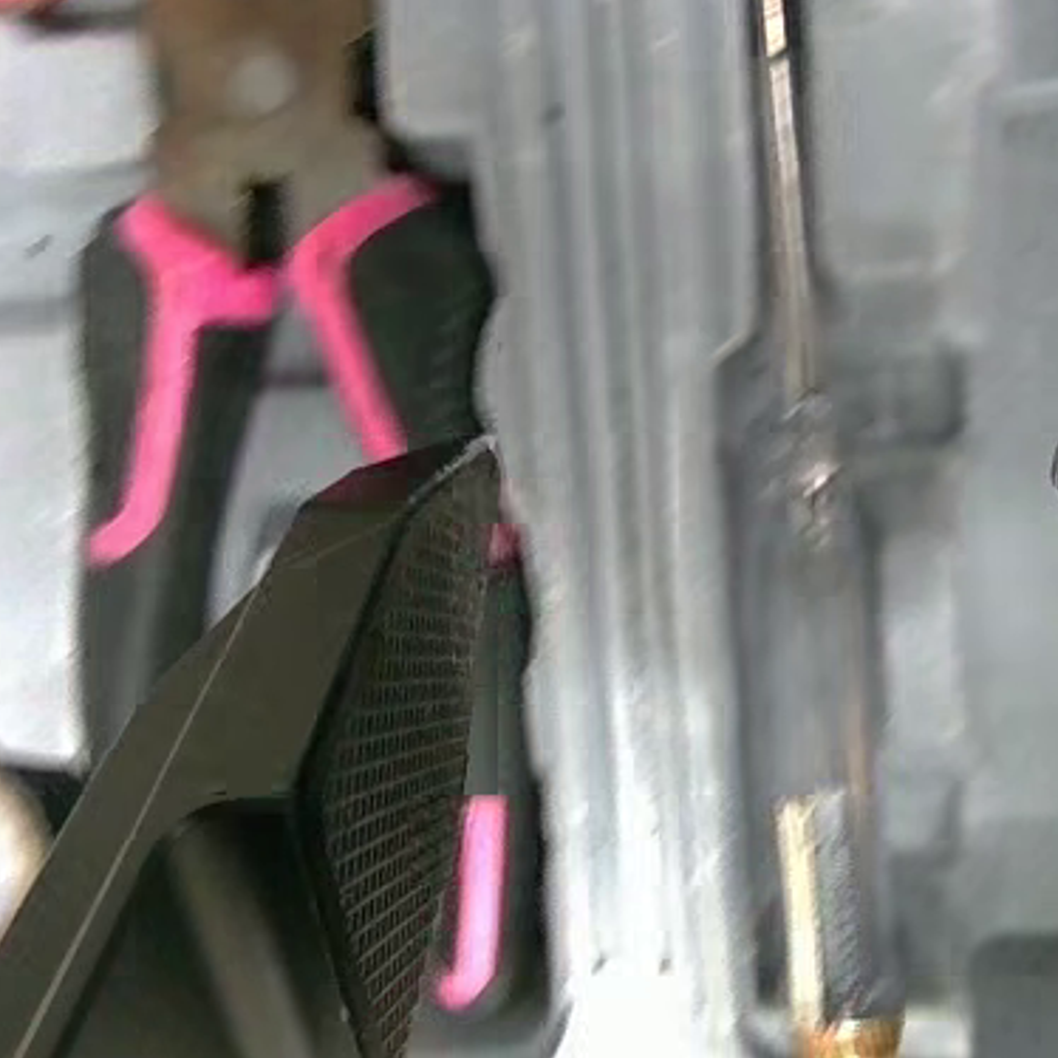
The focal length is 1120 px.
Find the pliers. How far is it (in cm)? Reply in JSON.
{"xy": [278, 196], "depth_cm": 12.4}
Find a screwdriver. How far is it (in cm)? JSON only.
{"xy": [813, 572], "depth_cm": 12.6}
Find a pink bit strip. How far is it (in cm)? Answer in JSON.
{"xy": [199, 289], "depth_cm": 12.0}
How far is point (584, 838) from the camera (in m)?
0.124
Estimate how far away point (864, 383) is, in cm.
12.6
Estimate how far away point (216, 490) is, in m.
0.131
